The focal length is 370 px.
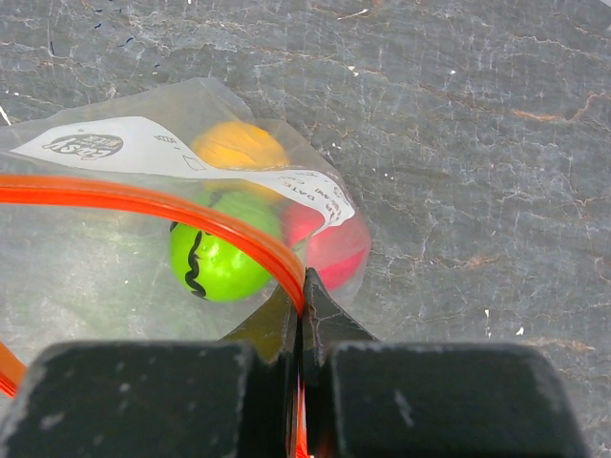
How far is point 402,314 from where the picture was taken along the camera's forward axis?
1.244 ft

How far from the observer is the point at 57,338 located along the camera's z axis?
320 mm

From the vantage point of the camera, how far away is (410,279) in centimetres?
38.0

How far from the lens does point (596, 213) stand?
42.1cm

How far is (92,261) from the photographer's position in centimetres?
32.5

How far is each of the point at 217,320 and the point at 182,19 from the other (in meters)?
0.277

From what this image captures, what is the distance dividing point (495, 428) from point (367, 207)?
13.64 inches

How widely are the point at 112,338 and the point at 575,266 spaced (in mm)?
488

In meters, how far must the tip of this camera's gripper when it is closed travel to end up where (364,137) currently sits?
0.252

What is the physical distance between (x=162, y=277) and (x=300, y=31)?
0.265m

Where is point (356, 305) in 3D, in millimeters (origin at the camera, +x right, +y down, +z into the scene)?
(51, 75, 370)

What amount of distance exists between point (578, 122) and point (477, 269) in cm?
20.6

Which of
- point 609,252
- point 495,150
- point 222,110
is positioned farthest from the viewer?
point 609,252

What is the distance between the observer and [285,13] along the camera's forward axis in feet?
1.160

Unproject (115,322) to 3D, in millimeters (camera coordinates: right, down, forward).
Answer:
(-168, 82, 329)

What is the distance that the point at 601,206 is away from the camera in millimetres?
422

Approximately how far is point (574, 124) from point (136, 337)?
1.667 feet

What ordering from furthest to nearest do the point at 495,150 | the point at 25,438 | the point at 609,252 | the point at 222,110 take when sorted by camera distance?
1. the point at 609,252
2. the point at 495,150
3. the point at 222,110
4. the point at 25,438

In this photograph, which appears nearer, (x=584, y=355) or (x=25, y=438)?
(x=25, y=438)

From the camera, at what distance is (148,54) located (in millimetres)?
331

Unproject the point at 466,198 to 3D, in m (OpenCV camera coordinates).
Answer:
(0.169, -0.033, 0.391)

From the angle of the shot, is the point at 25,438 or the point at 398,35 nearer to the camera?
the point at 25,438

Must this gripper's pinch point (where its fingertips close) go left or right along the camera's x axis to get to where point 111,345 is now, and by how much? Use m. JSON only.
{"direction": "left", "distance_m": 0.017}

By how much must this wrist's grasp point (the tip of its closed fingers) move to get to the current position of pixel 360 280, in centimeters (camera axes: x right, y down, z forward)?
(5.6, 3.3, 22.1)

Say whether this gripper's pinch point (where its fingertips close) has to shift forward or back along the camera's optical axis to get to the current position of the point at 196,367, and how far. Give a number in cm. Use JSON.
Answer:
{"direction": "back", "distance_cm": 11.6}

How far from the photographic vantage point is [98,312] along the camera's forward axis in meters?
0.326

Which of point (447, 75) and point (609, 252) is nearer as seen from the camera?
point (447, 75)
